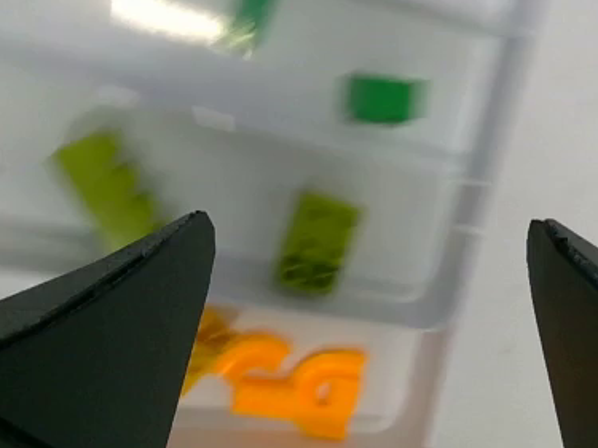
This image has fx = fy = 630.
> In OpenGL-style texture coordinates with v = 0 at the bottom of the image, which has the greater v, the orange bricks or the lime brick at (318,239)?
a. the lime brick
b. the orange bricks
a. the lime brick
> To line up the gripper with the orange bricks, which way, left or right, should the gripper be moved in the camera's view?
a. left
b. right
a. left
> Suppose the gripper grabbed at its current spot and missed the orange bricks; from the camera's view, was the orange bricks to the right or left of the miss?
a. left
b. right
a. left
